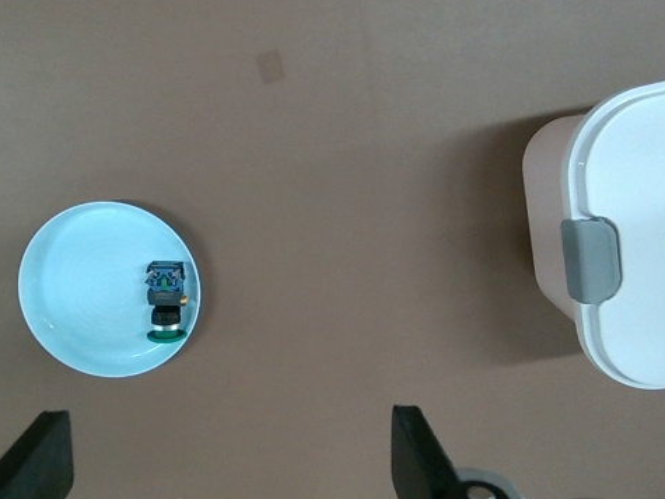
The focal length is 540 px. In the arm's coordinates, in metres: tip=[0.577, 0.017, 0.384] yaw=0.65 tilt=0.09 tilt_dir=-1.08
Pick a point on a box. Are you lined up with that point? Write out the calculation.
Box: pixel (658, 234)
Going straight down, the gripper lands at: (264, 206)
Offset right in the image: about 0.295 m
Offset up in the image: about -0.002 m
Image right, in the arm's axes = (cos(yaw), sin(yaw)) = (cos(0.65), sin(0.65)) = (0.796, 0.605)
Image up, in the arm's axes = (-sin(yaw), cos(yaw)) = (-0.605, 0.796)
Move = offset right * image right + offset up * image up = 0.295 * (0.796, 0.605) + (-0.002) * (-0.605, 0.796) = (0.236, 0.177) m
Goal = tip + move = (0.577, 0.017) + (0.236, 0.177) = (0.813, 0.194) m
Length of the move = sqrt(0.236^2 + 0.177^2) = 0.295 m
Lined up (within 0.02 m)? 0.295 >= 0.02, so no
